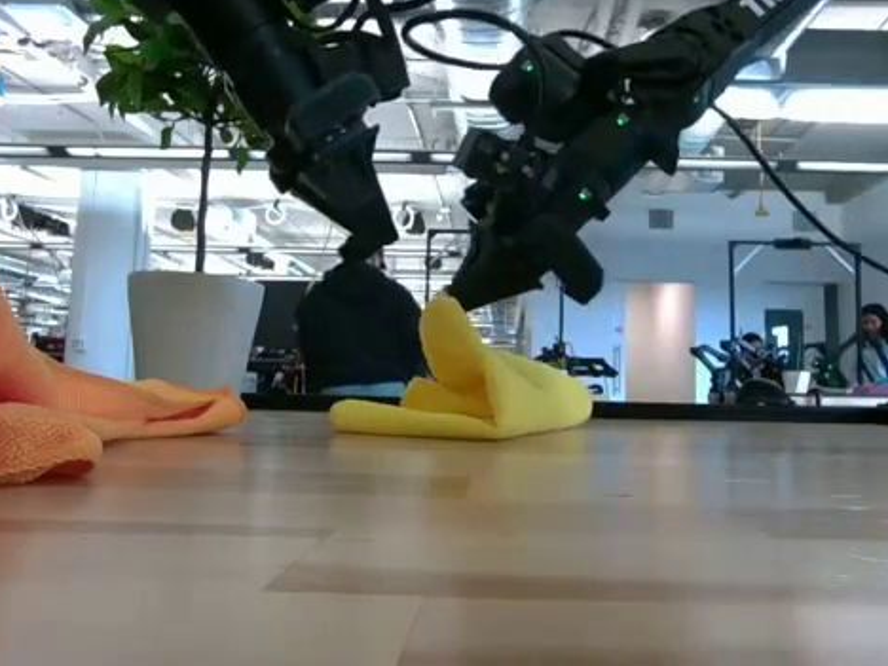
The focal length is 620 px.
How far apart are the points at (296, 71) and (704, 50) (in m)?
0.282
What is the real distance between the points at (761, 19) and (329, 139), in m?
0.318
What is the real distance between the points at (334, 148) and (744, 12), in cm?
31.1
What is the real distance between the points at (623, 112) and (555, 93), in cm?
5.4
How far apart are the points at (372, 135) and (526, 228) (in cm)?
11.7
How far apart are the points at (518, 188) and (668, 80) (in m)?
0.132
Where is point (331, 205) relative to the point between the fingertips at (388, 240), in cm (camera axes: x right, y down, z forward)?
-4.2, -2.5, 0.3
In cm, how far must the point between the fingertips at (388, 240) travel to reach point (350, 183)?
5.5
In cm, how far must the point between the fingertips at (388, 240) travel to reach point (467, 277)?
6.6
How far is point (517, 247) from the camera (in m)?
0.446
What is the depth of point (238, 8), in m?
0.381
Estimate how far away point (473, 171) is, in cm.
43.0
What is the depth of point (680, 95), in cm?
44.6
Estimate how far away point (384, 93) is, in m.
0.354
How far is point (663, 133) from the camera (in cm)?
45.9
